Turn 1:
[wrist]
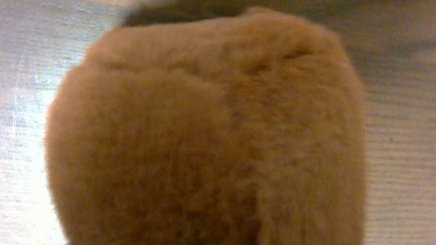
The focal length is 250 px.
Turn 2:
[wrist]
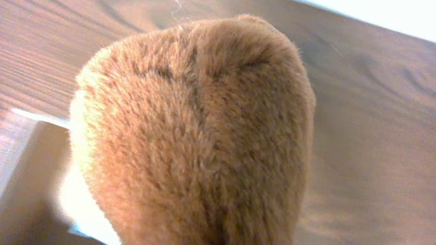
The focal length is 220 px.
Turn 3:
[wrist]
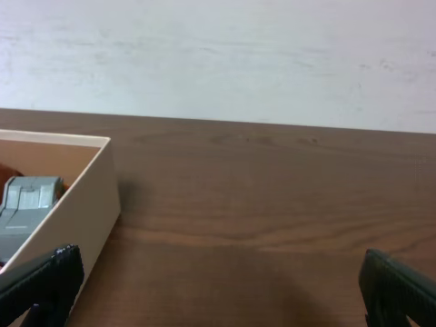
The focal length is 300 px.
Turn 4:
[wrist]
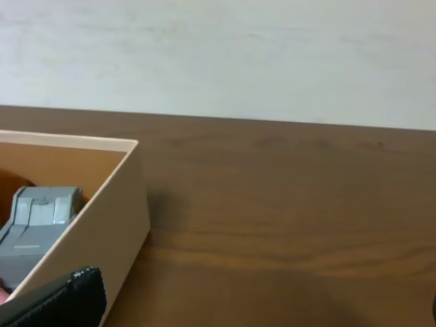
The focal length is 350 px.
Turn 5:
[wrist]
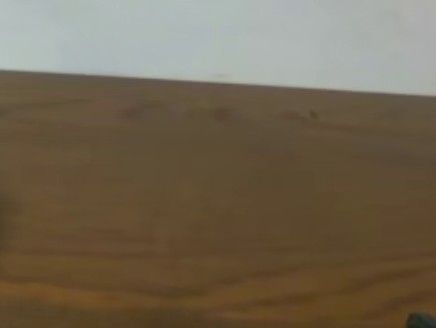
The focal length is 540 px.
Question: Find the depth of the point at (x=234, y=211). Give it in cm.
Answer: about 42.4 centimetres

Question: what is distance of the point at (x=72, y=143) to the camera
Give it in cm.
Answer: about 47.6 centimetres

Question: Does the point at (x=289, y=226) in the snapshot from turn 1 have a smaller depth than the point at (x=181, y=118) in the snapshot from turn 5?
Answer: yes

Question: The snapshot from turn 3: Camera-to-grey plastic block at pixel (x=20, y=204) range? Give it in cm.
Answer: about 26.4 centimetres

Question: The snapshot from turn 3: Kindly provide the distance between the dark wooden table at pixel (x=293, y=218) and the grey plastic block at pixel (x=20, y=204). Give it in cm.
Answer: about 29.8 centimetres

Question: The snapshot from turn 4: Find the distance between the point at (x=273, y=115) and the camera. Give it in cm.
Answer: about 60.9 centimetres

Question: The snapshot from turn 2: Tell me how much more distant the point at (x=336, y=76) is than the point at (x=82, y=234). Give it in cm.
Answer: about 5.1 centimetres

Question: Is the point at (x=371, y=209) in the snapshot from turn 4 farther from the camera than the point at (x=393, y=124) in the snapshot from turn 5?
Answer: no

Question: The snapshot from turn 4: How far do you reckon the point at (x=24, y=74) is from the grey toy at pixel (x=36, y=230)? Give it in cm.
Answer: about 45.1 centimetres

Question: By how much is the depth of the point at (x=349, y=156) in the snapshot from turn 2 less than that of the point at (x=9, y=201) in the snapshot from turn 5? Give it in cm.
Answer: 5.9 centimetres

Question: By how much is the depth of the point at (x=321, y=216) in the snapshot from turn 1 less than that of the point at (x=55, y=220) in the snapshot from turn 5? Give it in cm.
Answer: 31.1 centimetres

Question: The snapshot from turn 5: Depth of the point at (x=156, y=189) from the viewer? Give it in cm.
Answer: about 43.4 centimetres

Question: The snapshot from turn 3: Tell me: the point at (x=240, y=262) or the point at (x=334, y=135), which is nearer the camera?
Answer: the point at (x=240, y=262)

